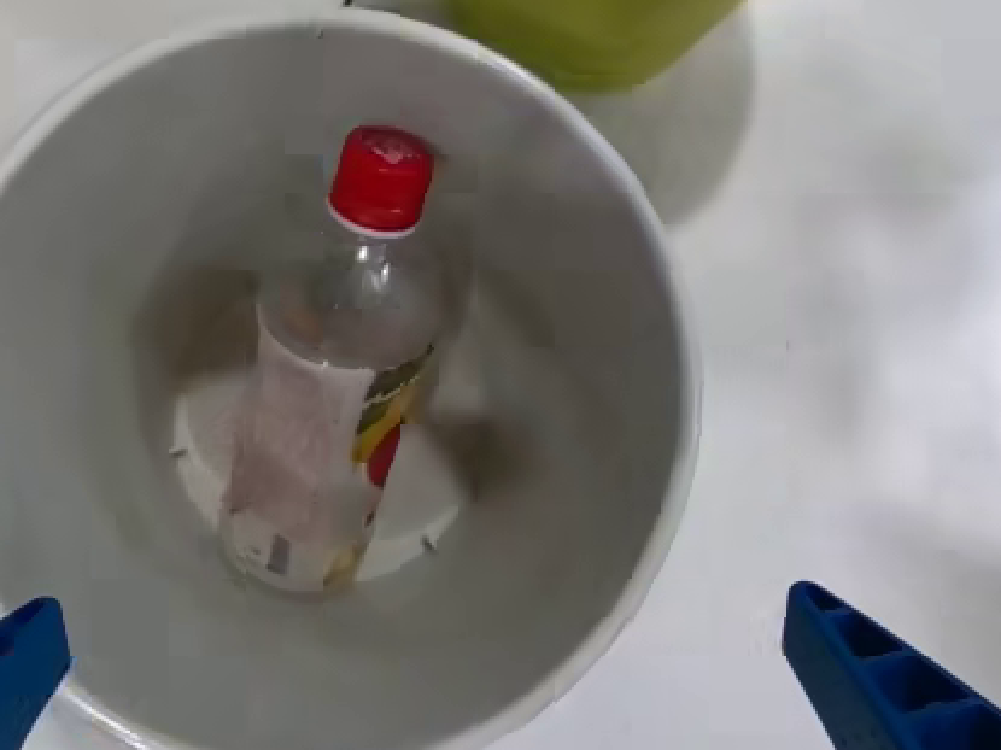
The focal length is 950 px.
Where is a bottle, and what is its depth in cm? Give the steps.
Location: (343, 350)
Edge pixels: (259, 330), (420, 387)
Apparent span = sqrt((420 - 259)^2 + (387 - 330)^2) = 171 px
Real span: about 6.4 cm
Distance from the camera = focal length * real span / apparent span = 950 * 6.4 / 171 = 35.6 cm
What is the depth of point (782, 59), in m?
0.520
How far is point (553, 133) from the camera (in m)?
0.276
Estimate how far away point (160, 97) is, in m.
0.271
